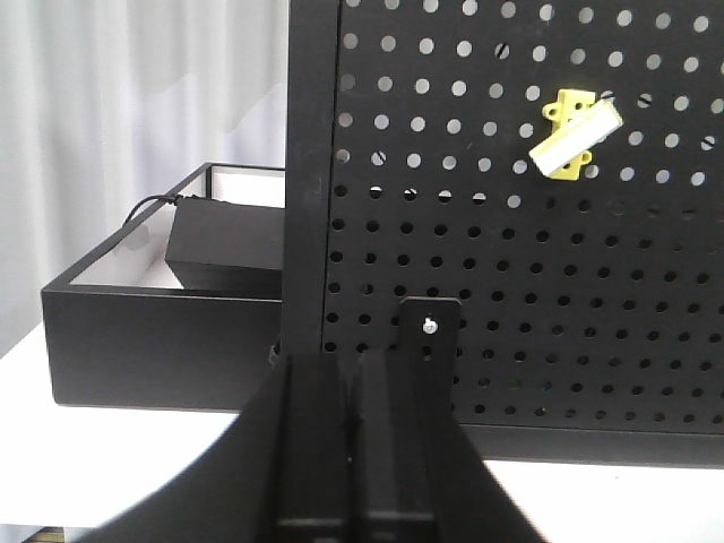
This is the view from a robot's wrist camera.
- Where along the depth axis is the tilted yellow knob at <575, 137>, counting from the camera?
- That's 228 mm.
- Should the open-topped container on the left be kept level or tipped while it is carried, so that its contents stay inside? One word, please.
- Level
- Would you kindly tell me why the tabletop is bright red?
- The tabletop is actually white, not red.
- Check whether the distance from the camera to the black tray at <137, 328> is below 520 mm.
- Yes
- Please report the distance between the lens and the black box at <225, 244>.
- About 312 mm.
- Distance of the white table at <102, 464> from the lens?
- 286 mm from the camera.
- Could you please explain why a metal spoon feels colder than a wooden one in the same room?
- Metal conducts heat away from your hand faster than wood does.
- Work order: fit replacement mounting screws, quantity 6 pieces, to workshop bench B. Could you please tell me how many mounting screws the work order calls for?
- 6 pieces
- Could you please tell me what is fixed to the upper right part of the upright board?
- A yellow and cream fixture
